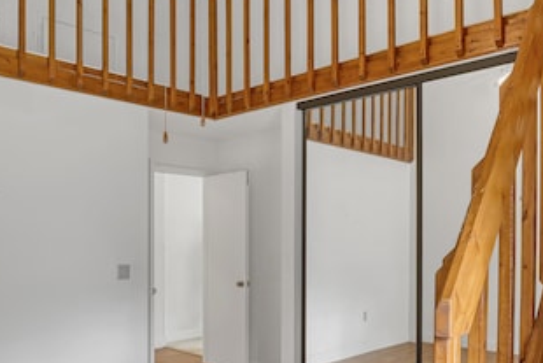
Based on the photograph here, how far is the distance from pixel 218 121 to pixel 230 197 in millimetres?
899

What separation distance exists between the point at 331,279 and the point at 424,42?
1813mm

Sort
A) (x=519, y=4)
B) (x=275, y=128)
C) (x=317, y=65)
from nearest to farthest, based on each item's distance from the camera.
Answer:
(x=519, y=4) → (x=317, y=65) → (x=275, y=128)

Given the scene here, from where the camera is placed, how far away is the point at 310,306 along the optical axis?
14.3 ft

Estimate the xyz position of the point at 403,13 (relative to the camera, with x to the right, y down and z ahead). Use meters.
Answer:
(0.88, -1.14, 4.02)

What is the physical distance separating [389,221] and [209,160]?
8.14ft

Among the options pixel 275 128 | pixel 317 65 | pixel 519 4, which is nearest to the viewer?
pixel 519 4

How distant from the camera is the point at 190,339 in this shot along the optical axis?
7.02 metres

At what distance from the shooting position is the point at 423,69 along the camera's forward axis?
152 inches

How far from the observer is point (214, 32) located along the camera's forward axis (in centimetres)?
506

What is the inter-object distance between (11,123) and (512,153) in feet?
10.5

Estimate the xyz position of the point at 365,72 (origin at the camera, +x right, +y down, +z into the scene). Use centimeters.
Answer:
(64, -76, 409)

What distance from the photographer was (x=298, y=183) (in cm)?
443

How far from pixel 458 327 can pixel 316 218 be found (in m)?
3.06

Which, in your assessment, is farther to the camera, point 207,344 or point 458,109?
point 207,344

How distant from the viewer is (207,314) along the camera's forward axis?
5.74 m

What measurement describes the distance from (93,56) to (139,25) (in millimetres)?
685

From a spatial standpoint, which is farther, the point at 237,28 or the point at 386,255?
the point at 237,28

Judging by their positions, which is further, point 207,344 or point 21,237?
point 207,344

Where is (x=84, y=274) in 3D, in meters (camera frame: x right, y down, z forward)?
(-1.44, 0.72, 3.93)

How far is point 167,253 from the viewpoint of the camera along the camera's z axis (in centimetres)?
691

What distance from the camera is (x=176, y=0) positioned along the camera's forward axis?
4896mm

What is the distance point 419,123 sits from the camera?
387cm
